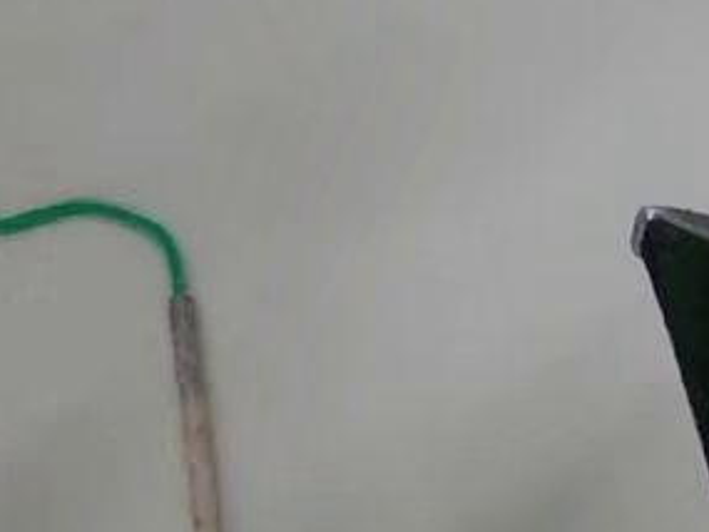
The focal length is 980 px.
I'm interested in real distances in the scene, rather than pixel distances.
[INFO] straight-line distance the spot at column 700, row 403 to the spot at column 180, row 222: 4.0in
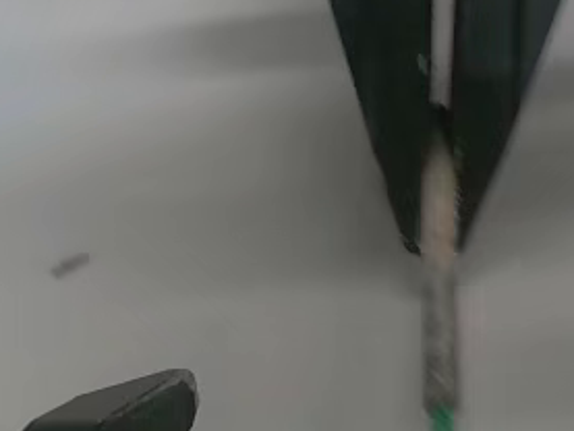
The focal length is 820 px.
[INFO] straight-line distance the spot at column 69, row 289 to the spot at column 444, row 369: 2.8in
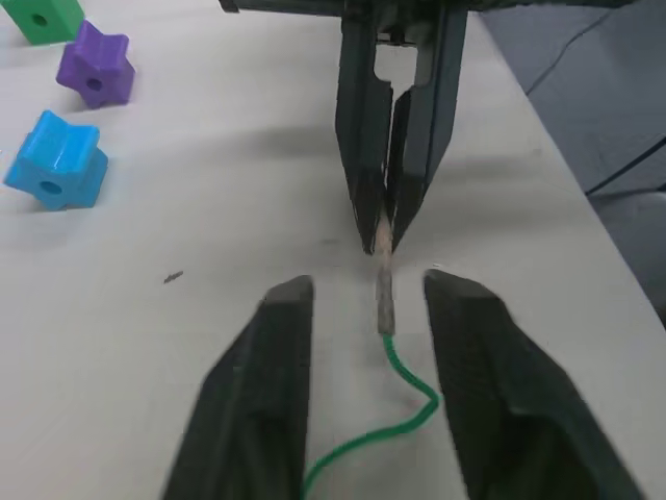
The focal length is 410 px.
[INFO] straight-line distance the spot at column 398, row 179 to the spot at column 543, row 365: 2.7in
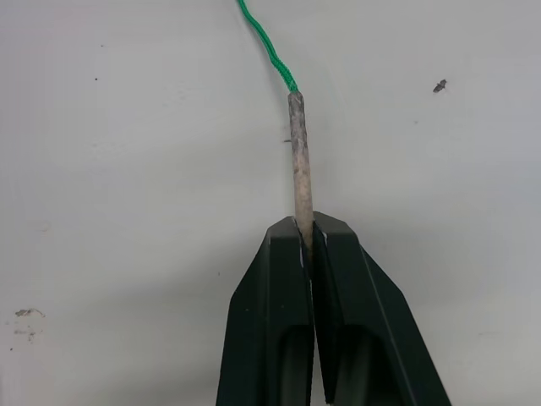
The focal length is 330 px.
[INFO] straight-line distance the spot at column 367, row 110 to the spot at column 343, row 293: 3.0in
